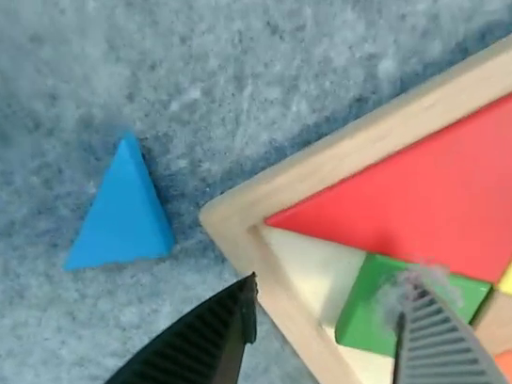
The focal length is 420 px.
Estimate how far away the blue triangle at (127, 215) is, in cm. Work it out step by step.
True size: about 2.3 cm
Endpoints: (94, 200), (172, 235)
Size in pixels = sqrt((172 - 94)^2 + (235 - 200)^2) = 85 px
Distance = focal length * true size / size in pixels = 420 * 2.3 / 85 = 11.4 cm
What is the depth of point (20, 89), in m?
0.110
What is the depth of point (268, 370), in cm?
15.5
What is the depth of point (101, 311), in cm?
14.6
